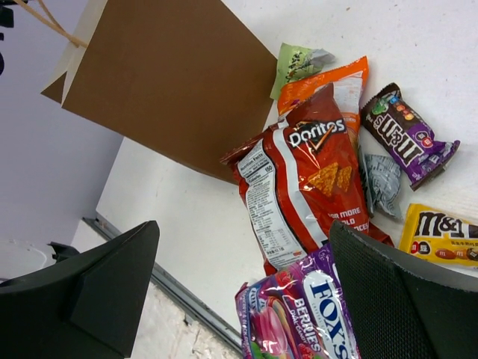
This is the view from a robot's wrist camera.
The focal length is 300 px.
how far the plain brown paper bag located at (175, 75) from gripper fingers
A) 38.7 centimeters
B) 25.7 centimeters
B
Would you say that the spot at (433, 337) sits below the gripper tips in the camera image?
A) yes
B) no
A
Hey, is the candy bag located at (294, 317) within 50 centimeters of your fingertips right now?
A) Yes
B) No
A
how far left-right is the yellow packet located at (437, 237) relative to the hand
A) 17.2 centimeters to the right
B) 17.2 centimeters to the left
A
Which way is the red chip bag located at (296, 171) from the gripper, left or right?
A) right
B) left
A
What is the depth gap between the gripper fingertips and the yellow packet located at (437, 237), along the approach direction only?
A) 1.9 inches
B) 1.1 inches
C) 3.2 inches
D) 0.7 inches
A
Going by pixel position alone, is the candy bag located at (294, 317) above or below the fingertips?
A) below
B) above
A
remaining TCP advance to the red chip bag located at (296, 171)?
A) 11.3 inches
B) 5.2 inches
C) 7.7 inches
B
